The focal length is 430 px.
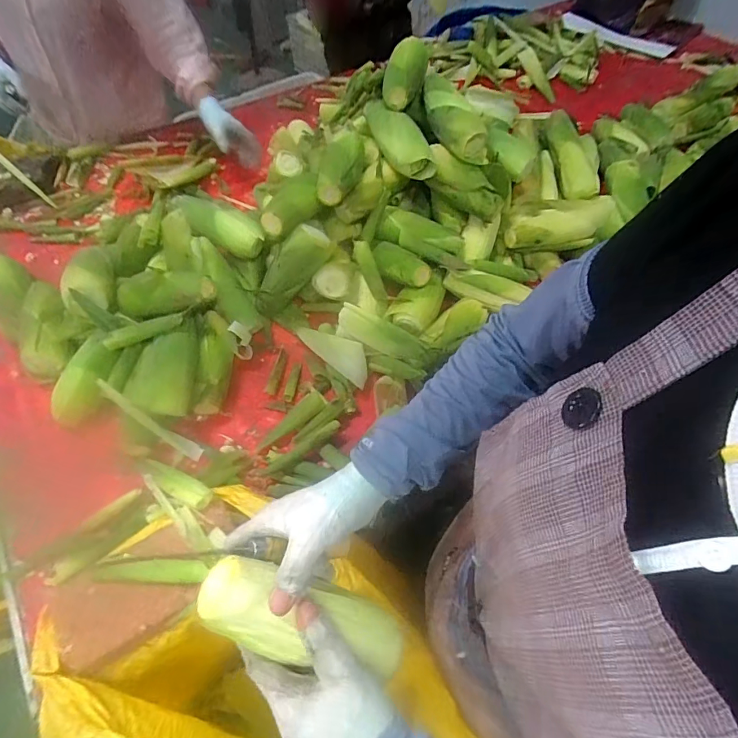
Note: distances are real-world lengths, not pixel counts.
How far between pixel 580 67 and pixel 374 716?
1.42 m

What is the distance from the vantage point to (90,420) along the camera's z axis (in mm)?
704

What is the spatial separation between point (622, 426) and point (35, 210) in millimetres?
1251

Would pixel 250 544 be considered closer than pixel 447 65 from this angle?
Yes

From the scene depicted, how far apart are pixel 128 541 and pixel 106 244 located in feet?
2.12

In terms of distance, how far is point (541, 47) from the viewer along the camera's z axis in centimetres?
113.8

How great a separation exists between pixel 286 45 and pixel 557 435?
2685 mm

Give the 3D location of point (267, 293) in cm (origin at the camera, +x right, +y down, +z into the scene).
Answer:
(-18.8, -13.9, 80.1)

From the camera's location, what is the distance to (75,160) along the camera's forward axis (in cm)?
107.3

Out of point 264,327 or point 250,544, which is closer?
point 250,544

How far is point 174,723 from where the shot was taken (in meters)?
0.50

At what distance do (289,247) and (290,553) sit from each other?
55.8cm

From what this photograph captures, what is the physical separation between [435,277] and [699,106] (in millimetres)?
822

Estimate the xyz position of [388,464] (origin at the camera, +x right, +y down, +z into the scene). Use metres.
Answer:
(0.017, 0.084, 0.380)

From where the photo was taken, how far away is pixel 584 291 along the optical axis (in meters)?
0.32

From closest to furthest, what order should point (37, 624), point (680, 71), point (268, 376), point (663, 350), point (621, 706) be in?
point (621, 706) < point (663, 350) < point (37, 624) < point (268, 376) < point (680, 71)

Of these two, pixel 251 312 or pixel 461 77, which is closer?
pixel 251 312

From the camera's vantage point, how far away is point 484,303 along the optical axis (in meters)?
0.81

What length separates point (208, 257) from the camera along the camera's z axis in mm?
770

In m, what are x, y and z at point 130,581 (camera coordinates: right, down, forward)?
(-0.302, 0.270, 0.549)

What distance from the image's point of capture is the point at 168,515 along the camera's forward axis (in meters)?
0.60

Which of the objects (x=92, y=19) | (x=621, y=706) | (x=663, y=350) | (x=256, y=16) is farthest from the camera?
(x=256, y=16)

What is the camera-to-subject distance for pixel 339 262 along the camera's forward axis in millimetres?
784
